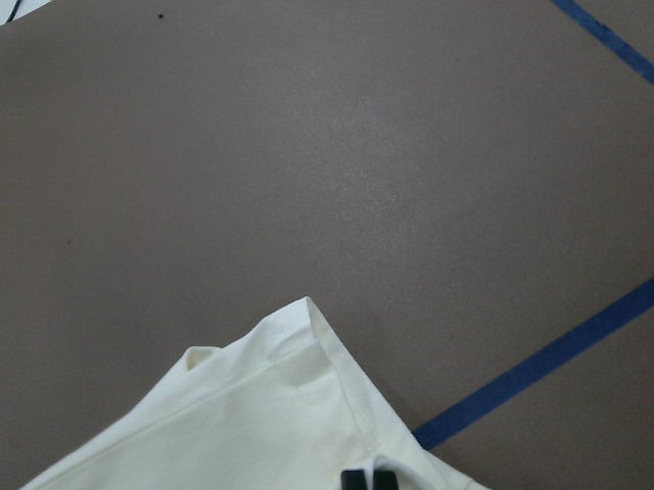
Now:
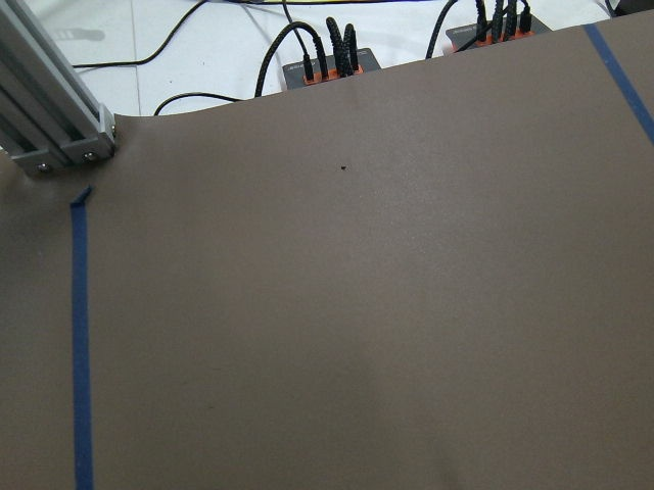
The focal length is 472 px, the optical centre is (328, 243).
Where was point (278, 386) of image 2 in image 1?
[129, 205]
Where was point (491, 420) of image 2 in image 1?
[331, 164]
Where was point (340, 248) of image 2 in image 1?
[169, 79]
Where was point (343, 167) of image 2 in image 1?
[160, 16]
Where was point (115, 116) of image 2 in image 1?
out of view
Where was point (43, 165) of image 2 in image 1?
out of view
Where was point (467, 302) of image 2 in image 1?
[293, 82]
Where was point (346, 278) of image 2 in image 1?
[179, 100]
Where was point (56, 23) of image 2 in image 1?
out of view
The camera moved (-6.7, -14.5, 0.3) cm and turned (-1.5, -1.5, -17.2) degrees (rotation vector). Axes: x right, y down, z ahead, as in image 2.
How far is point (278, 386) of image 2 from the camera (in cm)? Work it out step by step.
Same point in image 1: (129, 205)
Lens distortion: small
Corrected for the turn = (129, 205) rotated by (1.5, 1.5, 17.2) degrees = (164, 138)
Disparity in y = 138 - 386 = -248 px
Pixels from centre = 138 - 243 = -105 px
Depth = (focal length × move down - pixels from centre × move ahead) / disparity = (472 × (-14.5) - (-105) × 0.3) / (-248) = (-6844 - (-31.5)) / (-248) = -6812.5 / (-248) = 27.5 cm
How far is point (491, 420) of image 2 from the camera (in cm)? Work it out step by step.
Same point in image 1: (331, 164)
Lens distortion: small
Corrected for the turn = (331, 164) rotated by (1.5, 1.5, 17.2) degrees = (368, 158)
Disparity in y = 158 - 420 = -262 px
Pixels from centre = 158 - 243 = -85 px
Depth = (focal length × move down - pixels from centre × move ahead) / disparity = (472 × (-14.5) - (-85) × 0.3) / (-262) = (-6844 - (-25.5)) / (-262) = -6818.5 / (-262) = 26.0 cm
